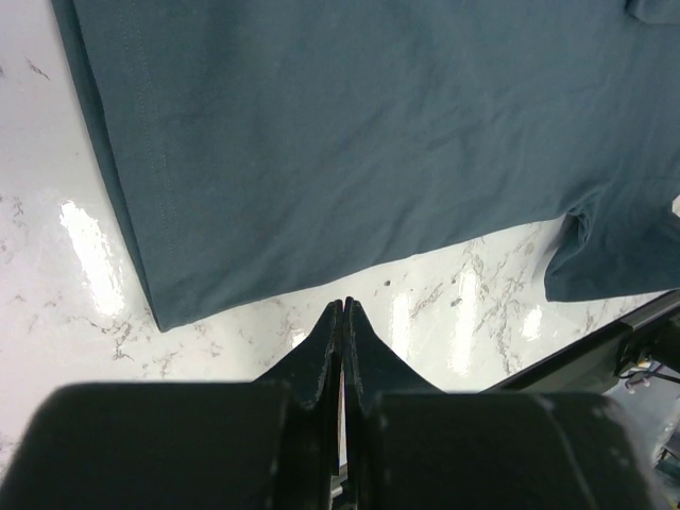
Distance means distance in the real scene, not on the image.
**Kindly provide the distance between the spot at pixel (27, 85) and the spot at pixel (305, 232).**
~14.9 centimeters

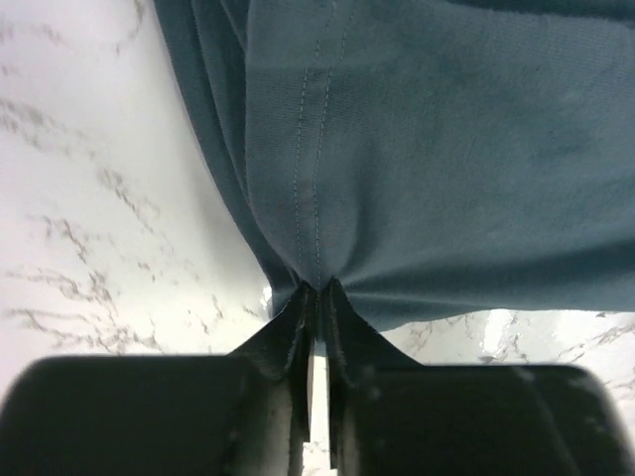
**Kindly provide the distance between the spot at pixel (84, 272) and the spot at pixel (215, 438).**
~13.5 centimeters

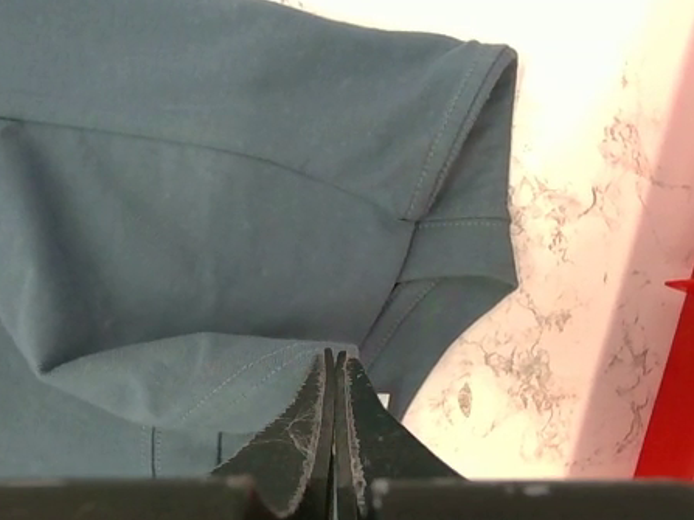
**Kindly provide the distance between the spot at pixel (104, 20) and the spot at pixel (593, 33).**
~19.8 centimeters

